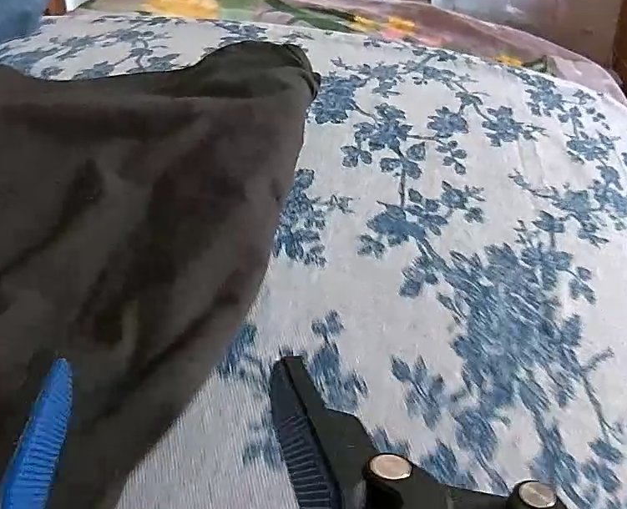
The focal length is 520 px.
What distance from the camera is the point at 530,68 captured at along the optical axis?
3.740 feet

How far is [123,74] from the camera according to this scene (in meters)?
0.304

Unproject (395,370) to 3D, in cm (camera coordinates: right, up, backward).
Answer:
(2.8, -3.8, -17.0)

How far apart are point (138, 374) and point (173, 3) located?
1.226 m

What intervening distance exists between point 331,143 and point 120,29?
0.228m

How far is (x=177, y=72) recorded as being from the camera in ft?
1.008

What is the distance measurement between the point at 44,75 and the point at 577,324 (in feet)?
1.141

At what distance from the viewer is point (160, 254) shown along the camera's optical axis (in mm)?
187

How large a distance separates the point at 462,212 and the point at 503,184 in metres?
0.039

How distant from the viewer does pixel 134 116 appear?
0.246m

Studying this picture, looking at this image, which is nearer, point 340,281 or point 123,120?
point 340,281

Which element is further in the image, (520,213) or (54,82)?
(54,82)

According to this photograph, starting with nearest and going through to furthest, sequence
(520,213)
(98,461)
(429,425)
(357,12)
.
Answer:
(98,461) → (429,425) → (520,213) → (357,12)

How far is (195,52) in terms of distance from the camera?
342 mm

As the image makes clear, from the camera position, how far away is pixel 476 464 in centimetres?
15.0

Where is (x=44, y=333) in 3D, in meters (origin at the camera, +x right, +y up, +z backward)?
(-0.090, -0.028, -0.159)

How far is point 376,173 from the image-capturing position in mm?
250

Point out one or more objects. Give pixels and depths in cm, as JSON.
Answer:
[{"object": "patterned blanket", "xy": [258, 3], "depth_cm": 120.8}]
